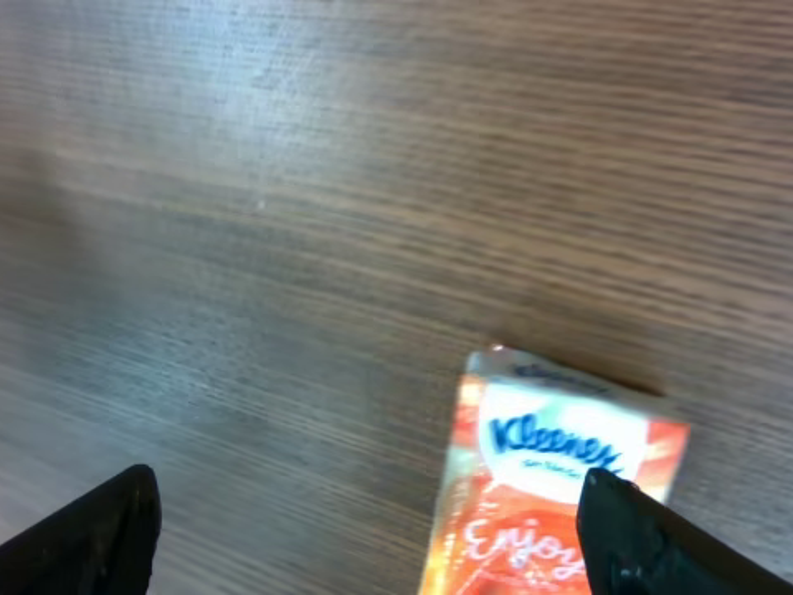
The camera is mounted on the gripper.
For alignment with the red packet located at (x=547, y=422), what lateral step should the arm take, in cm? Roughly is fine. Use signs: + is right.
4
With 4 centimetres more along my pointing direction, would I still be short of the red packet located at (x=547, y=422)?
no
